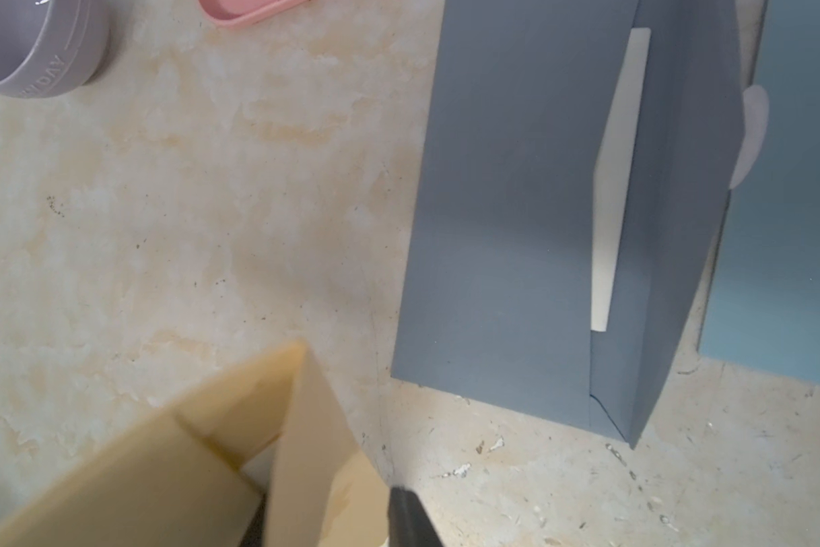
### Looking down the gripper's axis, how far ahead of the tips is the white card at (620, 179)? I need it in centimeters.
13.7 cm

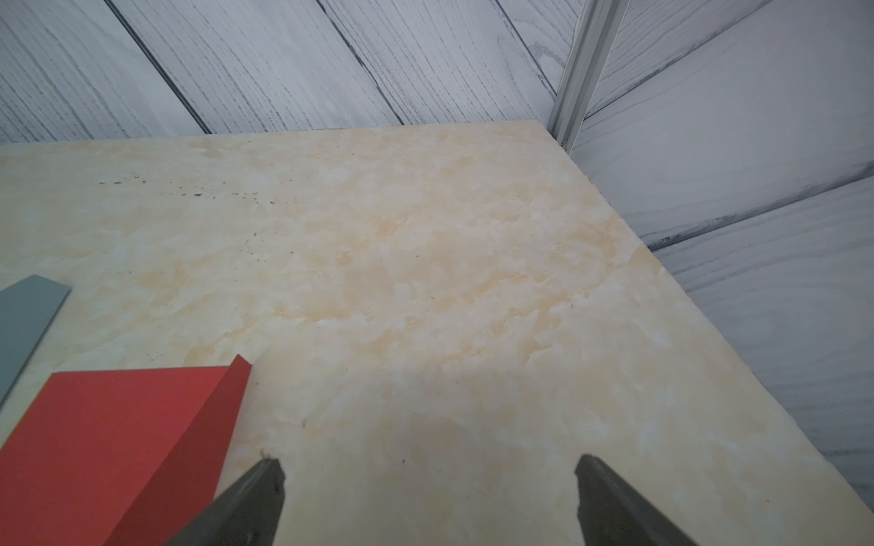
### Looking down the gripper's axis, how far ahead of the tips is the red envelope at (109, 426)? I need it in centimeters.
3.8 cm

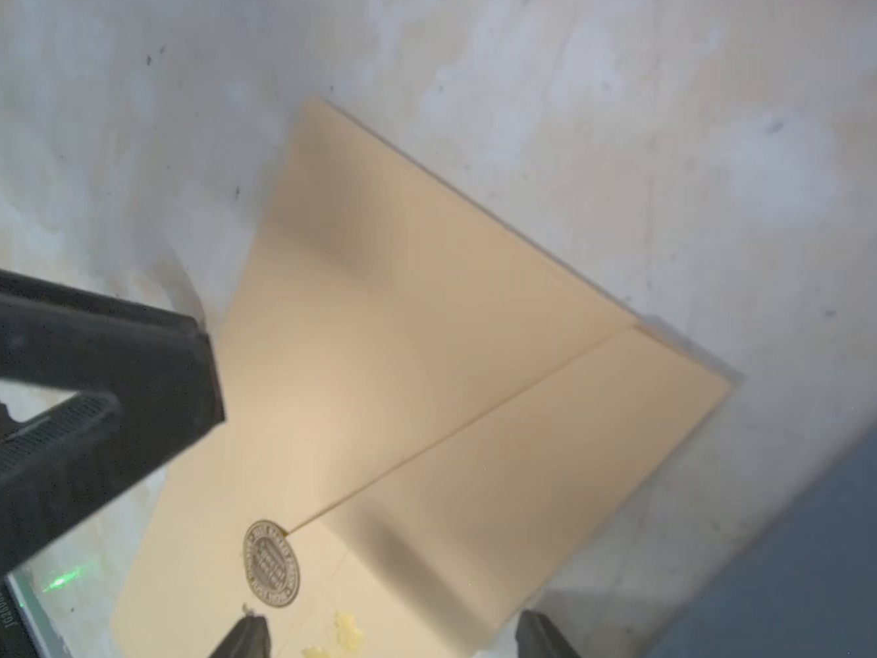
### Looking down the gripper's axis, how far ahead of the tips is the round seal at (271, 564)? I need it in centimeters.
3.4 cm

